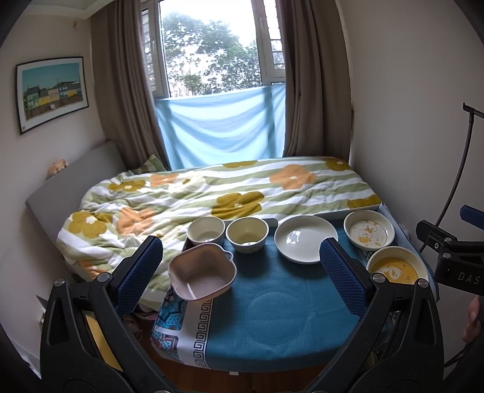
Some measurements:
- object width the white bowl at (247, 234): 4.3 inches
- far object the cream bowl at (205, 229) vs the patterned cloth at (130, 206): the patterned cloth
